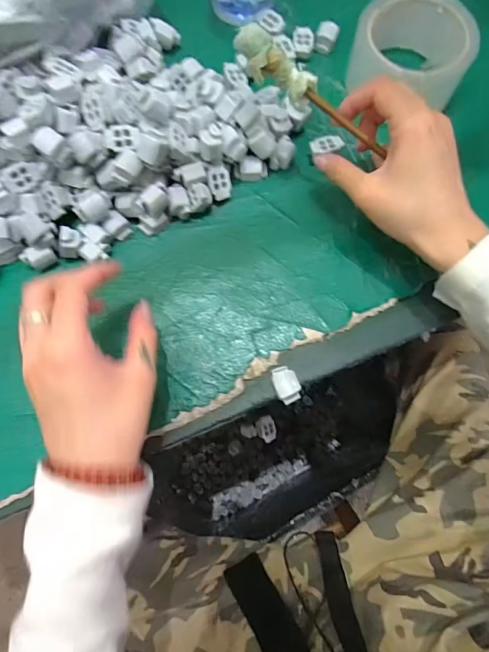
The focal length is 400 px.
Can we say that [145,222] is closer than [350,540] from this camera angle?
Yes

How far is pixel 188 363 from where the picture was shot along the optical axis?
30.7cm

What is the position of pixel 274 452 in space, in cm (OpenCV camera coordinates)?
(7.8, 32.3, 103.2)

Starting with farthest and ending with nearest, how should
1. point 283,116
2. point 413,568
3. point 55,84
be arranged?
point 413,568, point 283,116, point 55,84

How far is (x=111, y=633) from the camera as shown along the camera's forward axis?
0.23m

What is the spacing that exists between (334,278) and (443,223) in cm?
9.1

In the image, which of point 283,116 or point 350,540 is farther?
point 350,540

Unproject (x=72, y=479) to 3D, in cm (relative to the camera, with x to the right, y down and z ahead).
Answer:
(-9.1, 8.2, 21.4)

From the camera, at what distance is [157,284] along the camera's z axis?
1.052 ft

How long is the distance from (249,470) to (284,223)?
82.2 centimetres

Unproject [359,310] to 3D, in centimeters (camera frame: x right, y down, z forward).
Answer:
(9.1, -1.2, 31.8)

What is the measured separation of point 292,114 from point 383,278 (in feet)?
0.52

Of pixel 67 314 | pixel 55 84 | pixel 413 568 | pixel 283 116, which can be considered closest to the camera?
pixel 67 314

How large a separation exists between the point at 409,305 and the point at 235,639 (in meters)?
0.39

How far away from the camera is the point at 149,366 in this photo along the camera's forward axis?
0.798 feet

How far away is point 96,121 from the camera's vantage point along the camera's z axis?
0.988 feet

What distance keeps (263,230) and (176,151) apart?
0.09 meters

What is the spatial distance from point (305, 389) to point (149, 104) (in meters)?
0.86

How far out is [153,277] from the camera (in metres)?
0.32

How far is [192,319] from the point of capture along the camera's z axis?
0.32 meters

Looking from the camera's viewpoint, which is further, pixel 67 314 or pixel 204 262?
pixel 204 262

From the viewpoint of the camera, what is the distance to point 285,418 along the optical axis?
1.05 meters

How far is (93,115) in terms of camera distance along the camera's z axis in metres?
0.30
